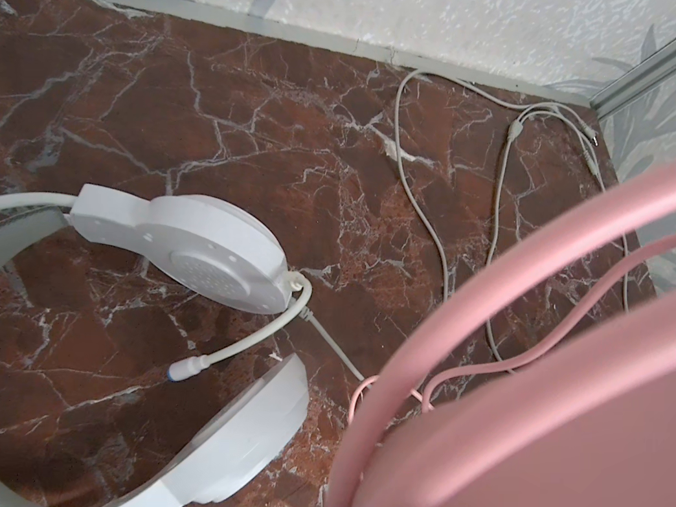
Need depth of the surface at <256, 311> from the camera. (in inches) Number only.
11.9
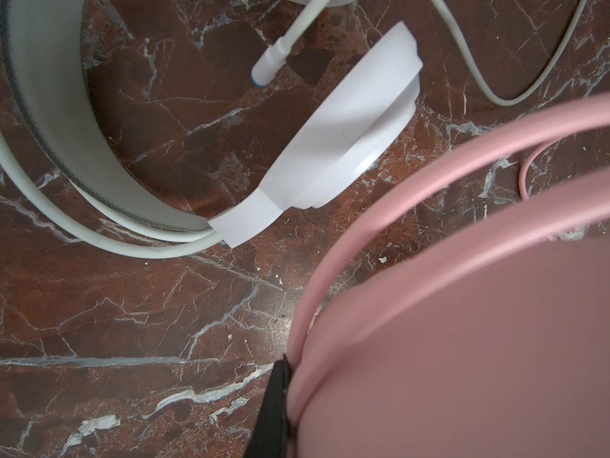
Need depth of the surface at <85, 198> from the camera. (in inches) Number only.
6.5
